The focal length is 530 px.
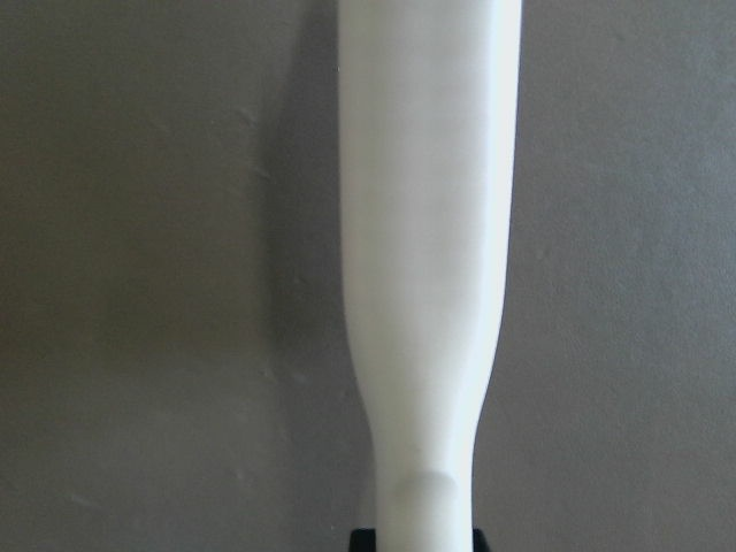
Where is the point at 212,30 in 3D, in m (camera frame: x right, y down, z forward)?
(-0.057, -0.088, 0.191)

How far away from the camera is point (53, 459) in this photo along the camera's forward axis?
0.664 ft

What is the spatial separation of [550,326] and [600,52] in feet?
0.333

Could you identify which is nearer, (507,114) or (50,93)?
(507,114)

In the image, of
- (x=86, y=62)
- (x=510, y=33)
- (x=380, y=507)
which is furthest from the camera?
(x=86, y=62)

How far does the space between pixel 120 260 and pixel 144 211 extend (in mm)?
21

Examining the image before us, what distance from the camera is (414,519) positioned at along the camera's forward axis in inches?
5.32

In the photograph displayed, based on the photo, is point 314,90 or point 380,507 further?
point 314,90

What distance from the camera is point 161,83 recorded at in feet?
0.631

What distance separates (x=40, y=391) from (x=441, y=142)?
0.570ft

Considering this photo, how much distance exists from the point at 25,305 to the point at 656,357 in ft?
0.780

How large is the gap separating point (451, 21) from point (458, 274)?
0.070 m

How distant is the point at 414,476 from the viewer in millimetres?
138

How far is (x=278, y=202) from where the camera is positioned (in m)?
0.196

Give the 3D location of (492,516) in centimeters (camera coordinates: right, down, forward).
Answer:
(4.8, 9.4, 20.6)

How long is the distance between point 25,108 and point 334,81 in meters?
0.113

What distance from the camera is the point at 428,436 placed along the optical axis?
0.458 feet

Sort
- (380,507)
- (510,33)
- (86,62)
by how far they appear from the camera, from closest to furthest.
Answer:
(380,507), (510,33), (86,62)

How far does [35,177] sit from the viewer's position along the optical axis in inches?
7.66

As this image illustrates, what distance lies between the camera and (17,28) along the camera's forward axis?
190 mm

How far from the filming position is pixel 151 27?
19.1 cm

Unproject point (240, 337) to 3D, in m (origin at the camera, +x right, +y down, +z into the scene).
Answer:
(-0.048, 0.024, 0.200)

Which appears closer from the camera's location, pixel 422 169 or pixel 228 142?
pixel 422 169
